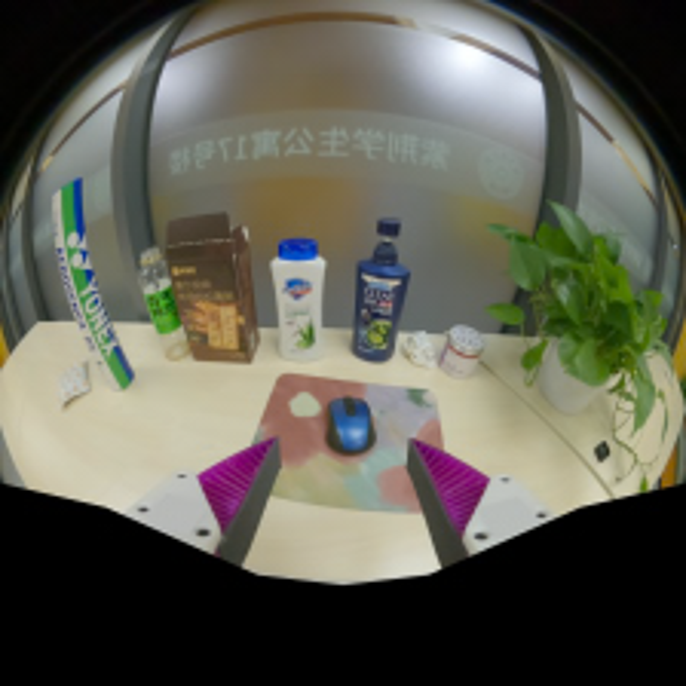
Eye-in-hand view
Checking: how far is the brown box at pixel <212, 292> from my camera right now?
359 millimetres.
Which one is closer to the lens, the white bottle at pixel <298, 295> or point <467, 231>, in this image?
The white bottle at pixel <298, 295>.
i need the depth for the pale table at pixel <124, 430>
299 millimetres.
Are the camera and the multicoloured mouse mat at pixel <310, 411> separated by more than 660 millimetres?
No.
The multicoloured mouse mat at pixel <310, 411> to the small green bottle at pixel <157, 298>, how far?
313 millimetres.
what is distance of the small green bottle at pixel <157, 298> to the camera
361 millimetres.
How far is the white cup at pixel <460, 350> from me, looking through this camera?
414 millimetres.
